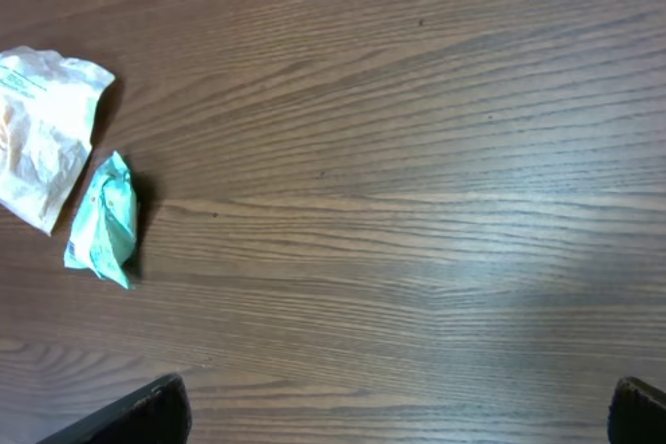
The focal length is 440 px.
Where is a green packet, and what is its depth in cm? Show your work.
Pixel: (101, 246)
Endpoints: (96, 274), (114, 153)
Span in the image = √((114 − 96)² + (274 − 153)²) = 122 px
Real span ≈ 12.1 cm
Distance from the camera = focal length × real span / span in the image = 440 × 12.1 / 122 = 43.6 cm
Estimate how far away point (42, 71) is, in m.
0.445
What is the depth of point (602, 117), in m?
0.303
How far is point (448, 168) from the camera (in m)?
0.339
